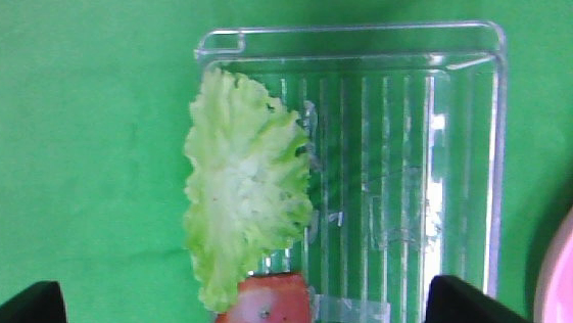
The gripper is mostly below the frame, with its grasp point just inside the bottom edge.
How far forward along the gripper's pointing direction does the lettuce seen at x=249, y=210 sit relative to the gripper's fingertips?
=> Approx. 14.6 centimetres.
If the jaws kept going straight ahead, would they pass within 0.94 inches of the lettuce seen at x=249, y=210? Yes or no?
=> no
